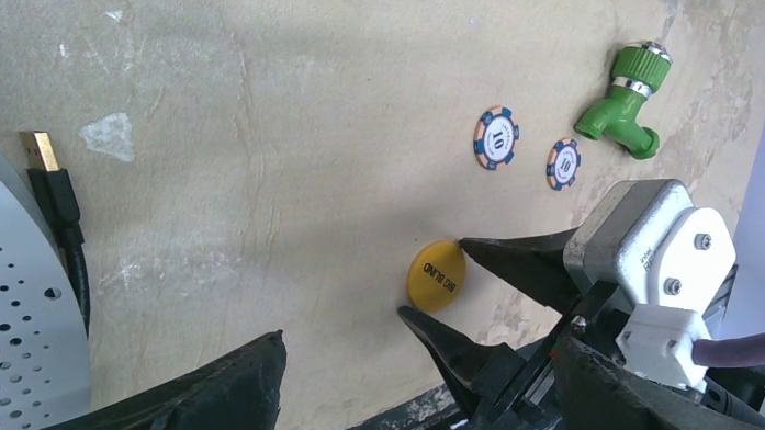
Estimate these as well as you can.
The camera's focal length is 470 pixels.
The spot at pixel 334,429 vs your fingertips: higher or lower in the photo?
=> lower
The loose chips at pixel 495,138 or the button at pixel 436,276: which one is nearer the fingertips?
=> the button
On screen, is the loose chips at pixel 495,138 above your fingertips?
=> yes
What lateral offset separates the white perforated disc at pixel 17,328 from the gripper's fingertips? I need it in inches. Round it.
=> left: 4 inches
